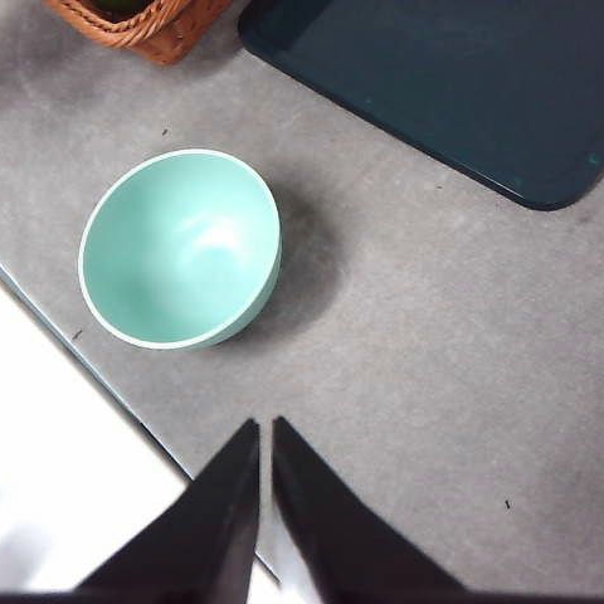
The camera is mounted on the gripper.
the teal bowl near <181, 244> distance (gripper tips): 26.3 centimetres.
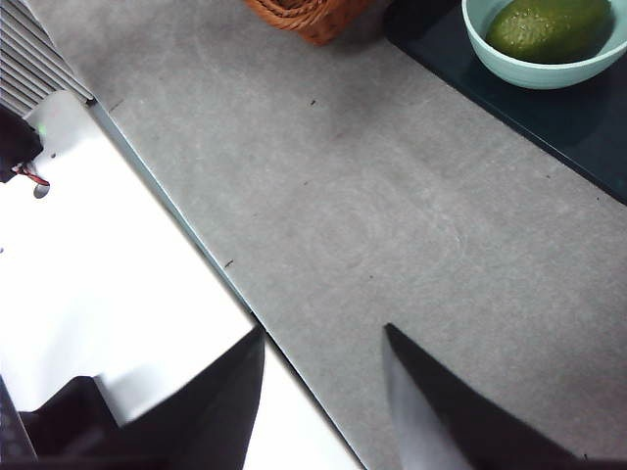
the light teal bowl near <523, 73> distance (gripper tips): 25.3 centimetres.
